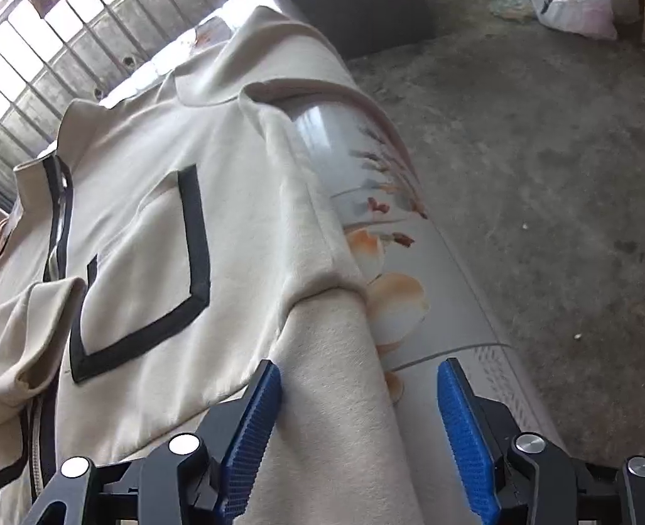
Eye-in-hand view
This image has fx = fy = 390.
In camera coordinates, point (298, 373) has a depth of 12.3 centimeters.
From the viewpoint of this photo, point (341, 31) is 102.0 centimeters away.
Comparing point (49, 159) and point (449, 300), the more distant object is point (49, 159).
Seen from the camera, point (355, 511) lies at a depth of 9.3 centimeters.
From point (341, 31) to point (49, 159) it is 94.8 centimeters.
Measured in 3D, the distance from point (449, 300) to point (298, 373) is 7.5 centimeters.
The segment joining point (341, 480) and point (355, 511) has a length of 1.1 centimeters.
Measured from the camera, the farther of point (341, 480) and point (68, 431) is point (68, 431).
